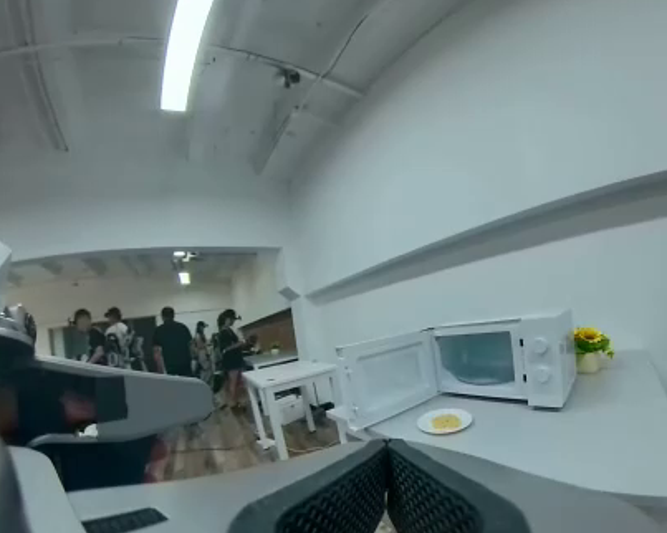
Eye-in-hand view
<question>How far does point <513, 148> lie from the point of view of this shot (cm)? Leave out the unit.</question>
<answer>104.1</answer>
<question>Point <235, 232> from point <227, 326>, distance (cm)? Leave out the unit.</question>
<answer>168.4</answer>
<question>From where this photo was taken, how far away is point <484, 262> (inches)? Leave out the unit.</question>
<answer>51.6</answer>
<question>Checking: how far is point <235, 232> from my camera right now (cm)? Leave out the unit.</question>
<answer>299.6</answer>
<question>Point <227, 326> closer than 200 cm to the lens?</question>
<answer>no</answer>
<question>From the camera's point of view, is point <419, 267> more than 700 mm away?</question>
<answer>yes</answer>
